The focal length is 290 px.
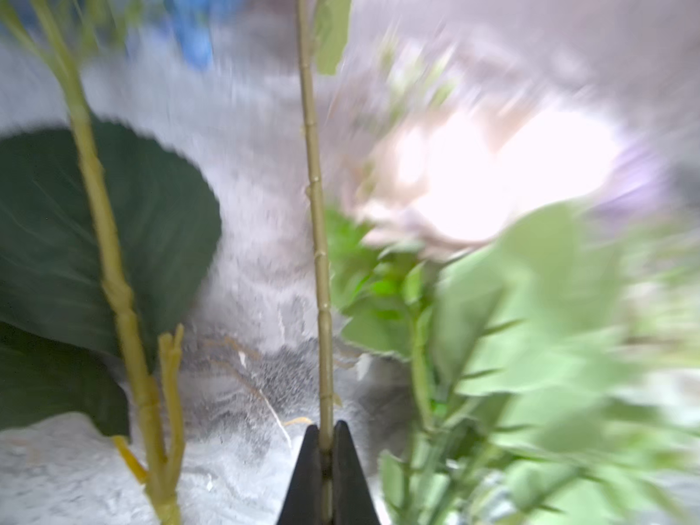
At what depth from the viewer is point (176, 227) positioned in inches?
5.22

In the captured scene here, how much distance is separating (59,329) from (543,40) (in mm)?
330

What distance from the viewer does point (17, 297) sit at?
95 millimetres

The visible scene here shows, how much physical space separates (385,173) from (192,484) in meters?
0.149

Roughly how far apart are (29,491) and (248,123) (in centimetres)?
18.9

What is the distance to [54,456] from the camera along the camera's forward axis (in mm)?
114

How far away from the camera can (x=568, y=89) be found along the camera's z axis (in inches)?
9.01

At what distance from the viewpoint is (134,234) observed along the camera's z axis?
0.397 ft

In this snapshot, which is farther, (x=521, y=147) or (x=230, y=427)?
(x=230, y=427)

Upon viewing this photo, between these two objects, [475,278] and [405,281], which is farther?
[405,281]

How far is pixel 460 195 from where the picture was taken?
0.072 meters

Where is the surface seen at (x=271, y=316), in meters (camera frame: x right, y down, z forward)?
(-0.041, 0.026, 0.148)

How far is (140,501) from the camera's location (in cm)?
11.9

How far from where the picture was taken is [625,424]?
0.096 meters

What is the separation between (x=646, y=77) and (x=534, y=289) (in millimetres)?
288

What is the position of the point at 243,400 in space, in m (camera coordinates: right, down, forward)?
(-0.052, 0.063, 0.137)

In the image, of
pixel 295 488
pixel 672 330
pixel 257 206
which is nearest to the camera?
pixel 295 488

